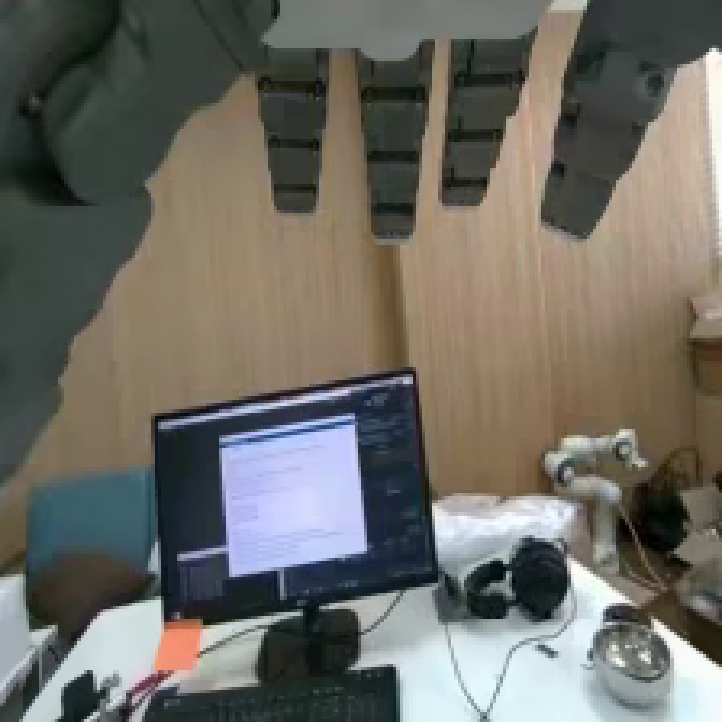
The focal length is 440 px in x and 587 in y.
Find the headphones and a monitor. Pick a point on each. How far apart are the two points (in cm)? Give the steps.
Headphones: at (536, 572), depth ≈ 87.5 cm
Monitor: at (307, 501), depth ≈ 88.5 cm
Gap in the image plane ≈ 46.8 cm
Depth gap = 88.5 - 87.5 = 1.0 cm
Total distance = sqrt(gap in the image plane^2 + depth gap^2) = sqrt(46.8^2 + 1.0^2) = 46.8 cm
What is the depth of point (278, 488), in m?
0.887
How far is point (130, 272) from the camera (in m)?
2.462
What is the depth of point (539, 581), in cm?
87.0
